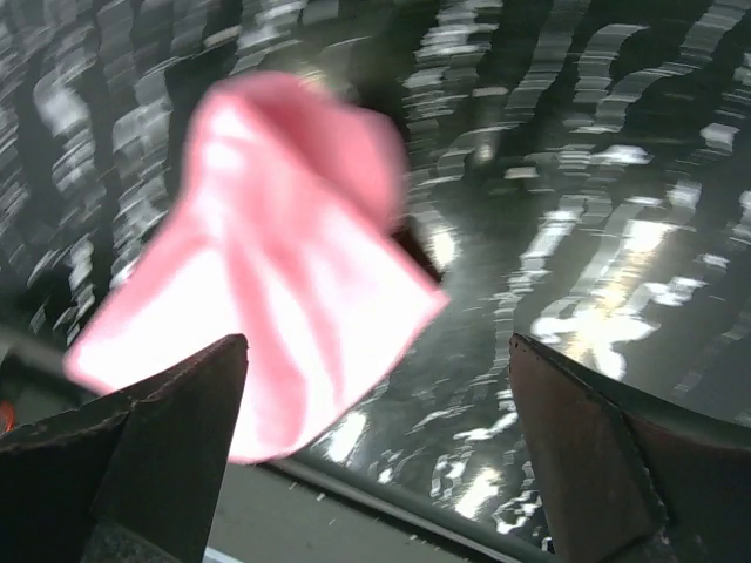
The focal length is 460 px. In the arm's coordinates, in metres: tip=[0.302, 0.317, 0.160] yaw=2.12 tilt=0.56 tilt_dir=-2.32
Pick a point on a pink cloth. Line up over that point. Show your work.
Pink cloth: pixel (272, 251)
Where the gripper would land: (417, 239)
Gap right in the image ≈ -0.070 m
Gap up in the image ≈ 0.006 m, ignoring height (the point only appears below the landing spot because of the viewpoint)
Image right, in the arm's axes = (cos(yaw), sin(yaw)) = (cos(2.12), sin(2.12)) = (-0.522, 0.853)
Image up, in the arm's axes = (-sin(yaw), cos(yaw)) = (-0.853, -0.522)
Move = gap right × image right + gap up × image up = -0.070 × (-0.522, 0.853) + 0.006 × (-0.853, -0.522) = (0.031, -0.063) m
New position = tip + move = (0.302, 0.317) + (0.031, -0.063) = (0.333, 0.254) m
Length of the move = √(0.031² + (-0.063)²) = 0.070 m
Lined up to begin with (within 0.02 m)? 0.070 ≥ 0.02, so no
